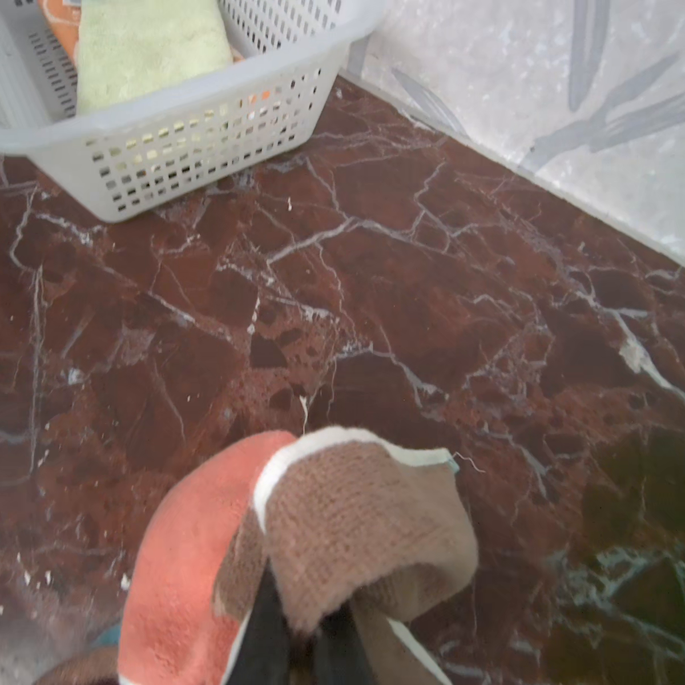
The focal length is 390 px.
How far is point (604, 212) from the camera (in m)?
0.356
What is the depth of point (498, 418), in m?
0.258
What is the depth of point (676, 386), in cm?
27.2
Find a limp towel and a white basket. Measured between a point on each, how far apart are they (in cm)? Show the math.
Limp towel: at (147, 44), depth ≈ 33.8 cm
White basket: at (128, 155), depth ≈ 24.3 cm
Difference in the image plane ≈ 13.7 cm
Depth difference = 33.8 - 24.3 = 9.5 cm
Straight-line distance = √(difference in the image plane² + depth difference²) = √(13.7² + 9.5²) = 16.7 cm
